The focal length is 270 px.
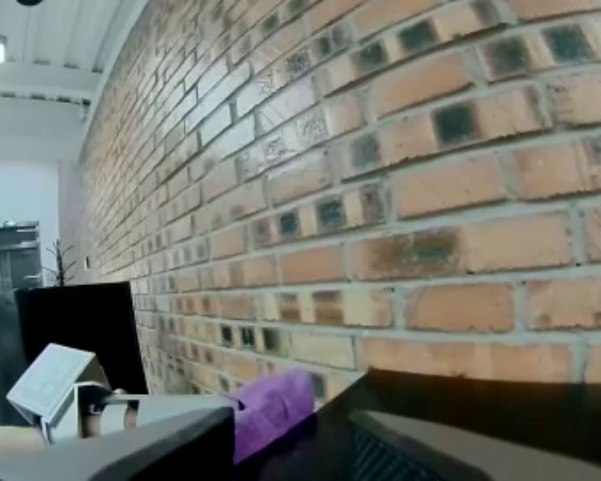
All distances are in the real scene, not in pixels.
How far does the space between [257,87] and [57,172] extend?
3851 millimetres

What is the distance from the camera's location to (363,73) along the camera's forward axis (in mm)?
315

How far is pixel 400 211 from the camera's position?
291 millimetres

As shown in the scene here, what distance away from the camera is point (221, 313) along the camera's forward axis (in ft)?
1.694

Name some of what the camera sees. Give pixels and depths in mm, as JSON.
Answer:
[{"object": "cloth", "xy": [273, 411], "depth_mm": 173}]

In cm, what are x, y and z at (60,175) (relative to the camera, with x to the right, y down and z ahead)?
(-295.7, -91.6, 262.3)

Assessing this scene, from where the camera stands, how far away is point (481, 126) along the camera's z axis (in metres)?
0.234

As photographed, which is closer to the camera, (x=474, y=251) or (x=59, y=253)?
(x=474, y=251)

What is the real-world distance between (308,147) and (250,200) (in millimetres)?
139

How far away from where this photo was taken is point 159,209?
0.711 metres

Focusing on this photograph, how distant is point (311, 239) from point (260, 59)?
0.341m

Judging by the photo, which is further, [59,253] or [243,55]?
[59,253]

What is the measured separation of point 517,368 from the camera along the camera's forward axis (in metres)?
0.203

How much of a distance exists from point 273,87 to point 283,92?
1.20 inches

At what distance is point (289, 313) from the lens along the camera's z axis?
39.6 centimetres

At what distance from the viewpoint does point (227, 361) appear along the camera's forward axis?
1.676ft

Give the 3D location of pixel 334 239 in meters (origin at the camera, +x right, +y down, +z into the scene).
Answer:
(0.045, -0.002, 0.345)

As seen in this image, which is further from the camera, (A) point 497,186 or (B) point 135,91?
(B) point 135,91
